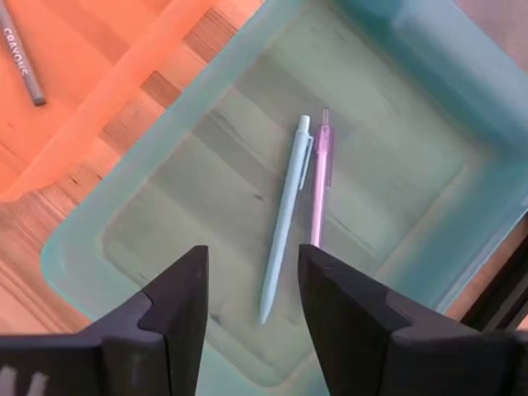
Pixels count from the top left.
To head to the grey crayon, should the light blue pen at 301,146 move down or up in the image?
up
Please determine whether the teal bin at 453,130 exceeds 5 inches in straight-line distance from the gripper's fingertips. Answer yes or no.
yes
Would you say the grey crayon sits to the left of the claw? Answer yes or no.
yes
